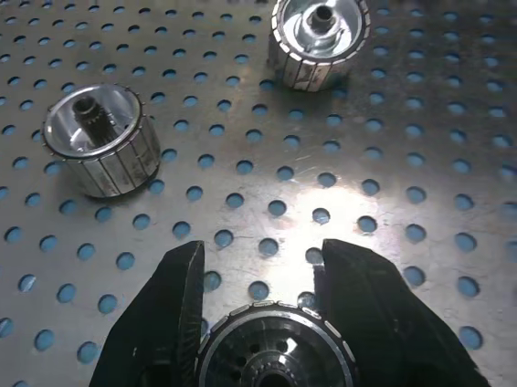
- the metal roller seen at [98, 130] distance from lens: 5 in.
